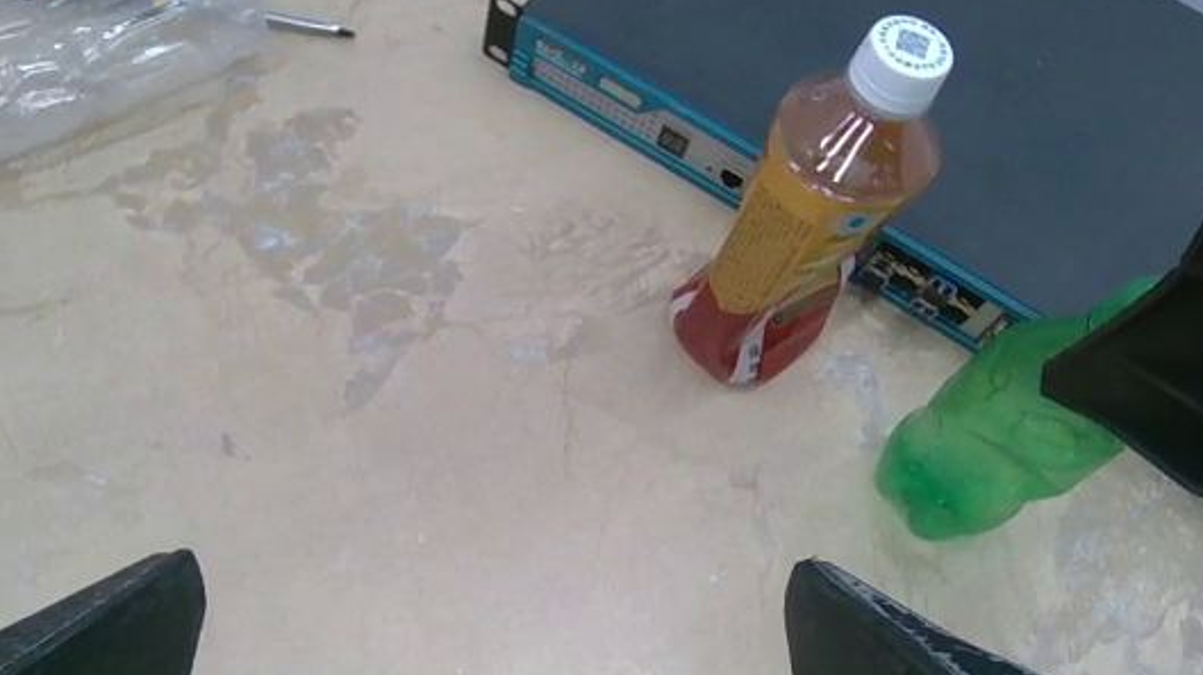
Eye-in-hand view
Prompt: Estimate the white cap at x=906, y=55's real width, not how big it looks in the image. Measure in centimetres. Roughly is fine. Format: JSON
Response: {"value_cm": 3}

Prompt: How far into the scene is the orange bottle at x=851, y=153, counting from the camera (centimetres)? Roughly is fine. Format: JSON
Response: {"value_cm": 35}

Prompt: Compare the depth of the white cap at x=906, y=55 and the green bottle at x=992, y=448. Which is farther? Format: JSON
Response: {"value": "green bottle"}

